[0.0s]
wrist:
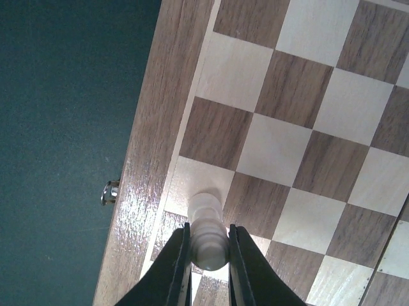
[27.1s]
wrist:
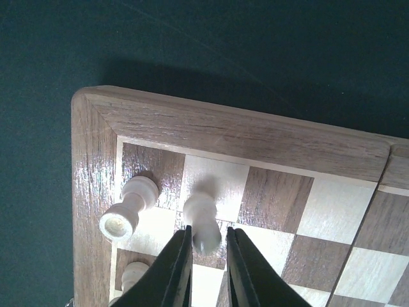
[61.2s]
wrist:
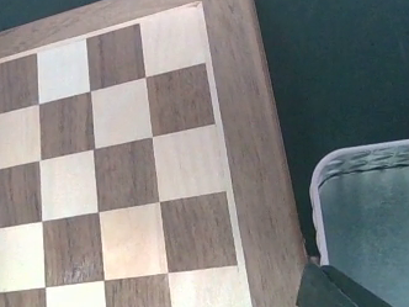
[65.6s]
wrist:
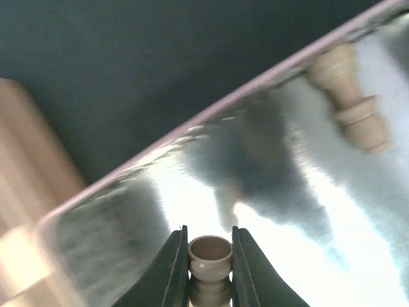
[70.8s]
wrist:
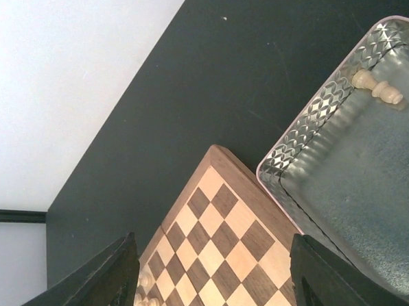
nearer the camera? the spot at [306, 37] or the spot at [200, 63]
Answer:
the spot at [306, 37]
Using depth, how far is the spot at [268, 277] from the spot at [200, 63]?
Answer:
about 13.0 inches
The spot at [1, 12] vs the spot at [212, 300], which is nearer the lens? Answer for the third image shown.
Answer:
the spot at [212, 300]
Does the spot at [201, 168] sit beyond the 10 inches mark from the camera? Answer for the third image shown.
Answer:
nope
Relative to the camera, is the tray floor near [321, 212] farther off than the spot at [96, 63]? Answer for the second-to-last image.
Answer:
nope
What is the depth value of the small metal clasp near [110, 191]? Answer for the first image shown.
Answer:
about 5.4 inches
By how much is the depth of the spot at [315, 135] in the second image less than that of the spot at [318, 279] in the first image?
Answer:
1.1 inches
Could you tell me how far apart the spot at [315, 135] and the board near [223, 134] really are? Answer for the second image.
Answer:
about 1.5 inches
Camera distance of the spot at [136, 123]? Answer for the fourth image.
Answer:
about 5.2 inches
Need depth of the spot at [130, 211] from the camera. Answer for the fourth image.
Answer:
about 5.4 inches
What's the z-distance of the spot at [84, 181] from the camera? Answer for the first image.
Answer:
about 6.1 inches
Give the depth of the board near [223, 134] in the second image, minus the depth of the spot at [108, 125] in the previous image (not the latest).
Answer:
-1.0 inches
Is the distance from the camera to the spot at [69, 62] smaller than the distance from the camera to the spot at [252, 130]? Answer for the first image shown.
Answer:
nope
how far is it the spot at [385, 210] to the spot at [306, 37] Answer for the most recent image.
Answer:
about 8.0 inches
